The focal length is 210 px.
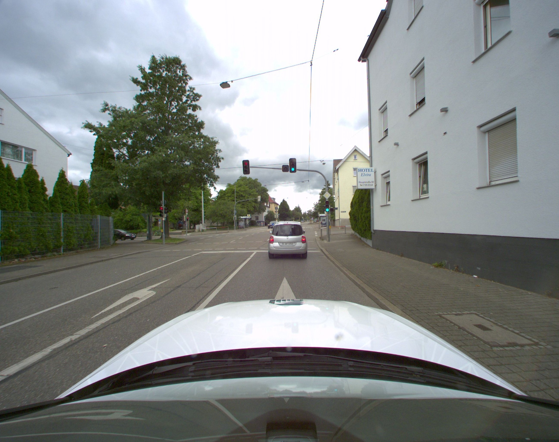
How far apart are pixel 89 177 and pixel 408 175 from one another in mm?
24073

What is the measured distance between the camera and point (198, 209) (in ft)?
170

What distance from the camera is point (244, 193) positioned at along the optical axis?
57.6 metres

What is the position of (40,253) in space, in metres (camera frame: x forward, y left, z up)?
(10.15, 11.78, -1.60)

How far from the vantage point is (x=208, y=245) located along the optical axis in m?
15.2

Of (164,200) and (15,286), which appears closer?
(15,286)

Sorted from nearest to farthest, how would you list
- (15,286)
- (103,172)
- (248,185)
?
(15,286) < (103,172) < (248,185)

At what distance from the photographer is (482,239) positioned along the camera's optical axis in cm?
477

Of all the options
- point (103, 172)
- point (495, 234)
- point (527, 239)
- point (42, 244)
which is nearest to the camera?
point (527, 239)

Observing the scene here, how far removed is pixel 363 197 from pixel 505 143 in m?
7.22

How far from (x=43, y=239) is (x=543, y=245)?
17148 mm

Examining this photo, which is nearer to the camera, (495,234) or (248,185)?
(495,234)

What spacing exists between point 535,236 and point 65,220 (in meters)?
17.7

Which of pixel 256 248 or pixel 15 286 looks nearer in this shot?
pixel 15 286

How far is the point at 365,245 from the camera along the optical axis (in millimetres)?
11593

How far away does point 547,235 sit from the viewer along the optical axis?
361 cm

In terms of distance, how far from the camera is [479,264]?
485 cm

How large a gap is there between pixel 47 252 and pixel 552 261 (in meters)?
17.8

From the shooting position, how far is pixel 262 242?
15644 millimetres

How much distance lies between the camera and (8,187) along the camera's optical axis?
878 cm

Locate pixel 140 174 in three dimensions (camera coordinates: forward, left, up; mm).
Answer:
(14721, 10072, 3165)

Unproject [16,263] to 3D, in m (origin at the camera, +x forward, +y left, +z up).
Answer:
(8.71, 11.10, -1.78)

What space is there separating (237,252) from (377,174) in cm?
779
